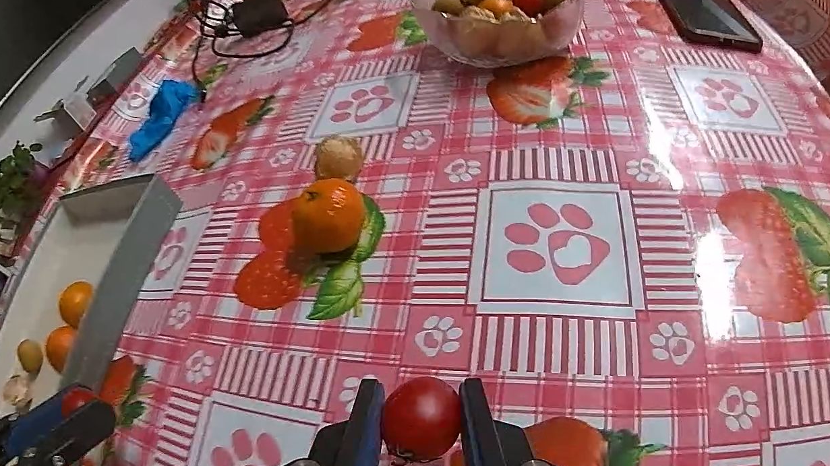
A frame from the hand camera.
The dark phone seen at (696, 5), when compared with the tomato seen at (423, 412) in the photo, sits on the right.
toward the tomato seen at (423, 412), the camera-relative depth direction for the orange seen at (329, 211): closer
Which way the dark phone moves to reach the orange seen at (329, 211), left or right in the image: left.
